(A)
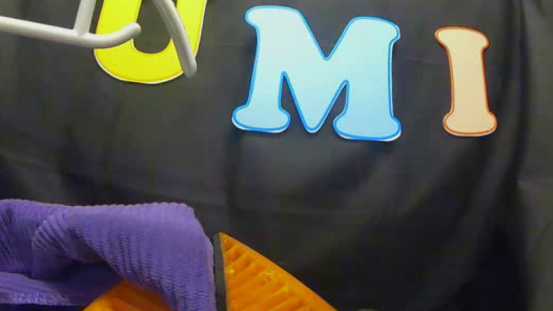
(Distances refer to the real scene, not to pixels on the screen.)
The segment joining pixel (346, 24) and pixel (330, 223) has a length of 0.474 m.
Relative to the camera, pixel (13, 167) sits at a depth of 0.624 m.
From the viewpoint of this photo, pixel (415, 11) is 0.689 m away.
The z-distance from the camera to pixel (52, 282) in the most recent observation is 0.136 m.
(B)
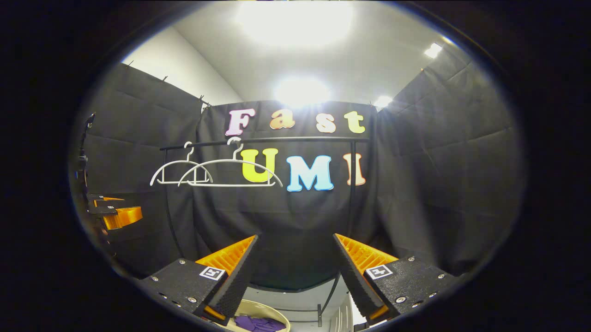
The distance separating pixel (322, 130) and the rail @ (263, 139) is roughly 0.837 m.
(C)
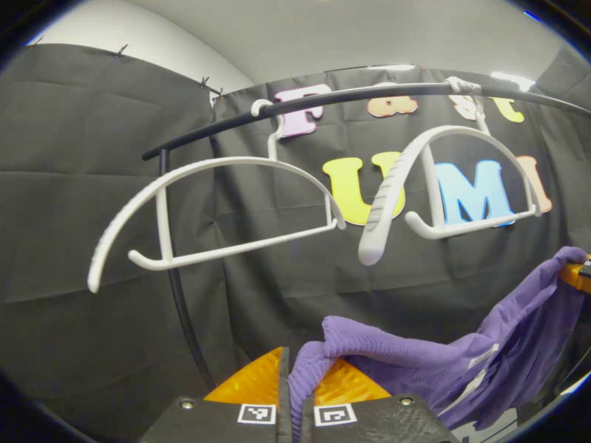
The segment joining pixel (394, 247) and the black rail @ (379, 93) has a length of 0.712 m.
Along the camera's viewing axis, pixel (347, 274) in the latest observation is 0.862 m out.
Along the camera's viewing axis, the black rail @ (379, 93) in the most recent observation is 0.240 m out.
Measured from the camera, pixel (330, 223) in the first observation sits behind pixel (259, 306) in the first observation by 0.578 m.
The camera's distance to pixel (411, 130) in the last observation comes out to 0.976 m.
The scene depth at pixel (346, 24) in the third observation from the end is 0.674 m.
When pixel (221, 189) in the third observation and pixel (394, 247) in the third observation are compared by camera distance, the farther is pixel (221, 189) in the third observation.
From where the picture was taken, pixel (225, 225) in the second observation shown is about 1.013 m away.
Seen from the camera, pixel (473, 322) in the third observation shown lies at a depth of 0.654 m.
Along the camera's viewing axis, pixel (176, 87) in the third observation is 1.066 m out.
